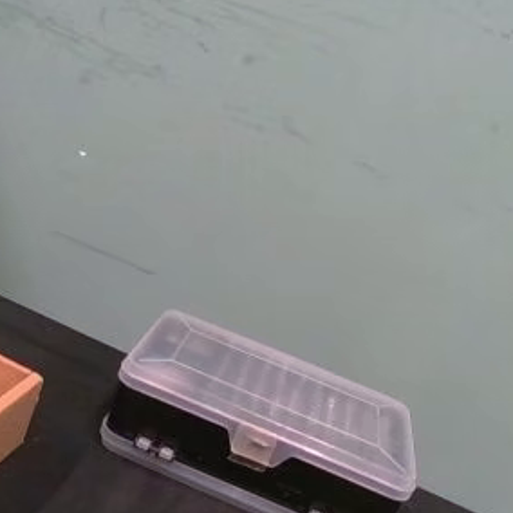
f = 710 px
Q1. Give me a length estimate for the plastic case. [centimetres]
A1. around 15.2 centimetres

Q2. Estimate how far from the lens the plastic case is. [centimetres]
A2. around 36.9 centimetres

